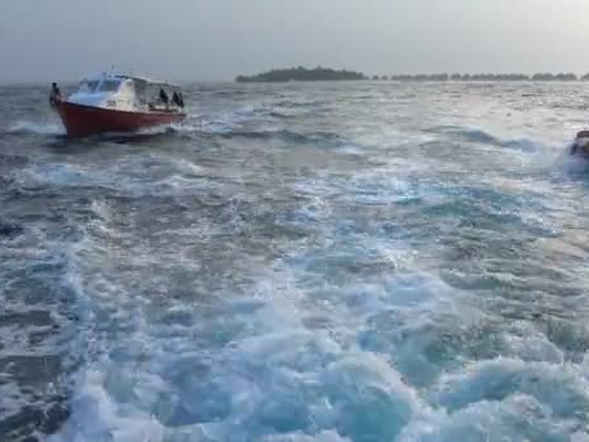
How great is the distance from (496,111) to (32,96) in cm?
5844

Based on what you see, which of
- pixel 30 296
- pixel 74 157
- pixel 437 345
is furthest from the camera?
pixel 74 157

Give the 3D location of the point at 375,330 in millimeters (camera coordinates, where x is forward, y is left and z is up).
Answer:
(6684, -924, -1249)

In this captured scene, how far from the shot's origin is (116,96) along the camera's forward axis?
26219mm

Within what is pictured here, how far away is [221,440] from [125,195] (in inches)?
402

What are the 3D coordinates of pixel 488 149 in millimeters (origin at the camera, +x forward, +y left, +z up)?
(21188, -7053, 2601)

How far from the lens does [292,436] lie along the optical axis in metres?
4.86

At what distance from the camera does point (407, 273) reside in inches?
331

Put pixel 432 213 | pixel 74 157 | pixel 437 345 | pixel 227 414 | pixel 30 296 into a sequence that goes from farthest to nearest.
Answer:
1. pixel 74 157
2. pixel 432 213
3. pixel 30 296
4. pixel 437 345
5. pixel 227 414

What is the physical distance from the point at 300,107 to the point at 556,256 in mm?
39382

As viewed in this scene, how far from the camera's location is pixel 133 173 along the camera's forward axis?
17.2 metres

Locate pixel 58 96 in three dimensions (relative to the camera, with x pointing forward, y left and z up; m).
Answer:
(24.23, 9.78, 5.17)

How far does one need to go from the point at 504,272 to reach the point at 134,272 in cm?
542

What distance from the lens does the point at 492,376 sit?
18.2 feet

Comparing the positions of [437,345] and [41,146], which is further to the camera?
[41,146]

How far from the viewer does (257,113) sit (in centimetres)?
4184

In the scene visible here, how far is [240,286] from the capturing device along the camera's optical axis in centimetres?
801

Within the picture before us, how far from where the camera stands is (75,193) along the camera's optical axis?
47.5 feet

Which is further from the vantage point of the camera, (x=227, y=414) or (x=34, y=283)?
(x=34, y=283)

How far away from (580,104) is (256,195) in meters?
43.5

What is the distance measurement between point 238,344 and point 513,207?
317 inches

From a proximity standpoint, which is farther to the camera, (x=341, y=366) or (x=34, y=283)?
(x=34, y=283)

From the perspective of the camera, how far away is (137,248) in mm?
9844
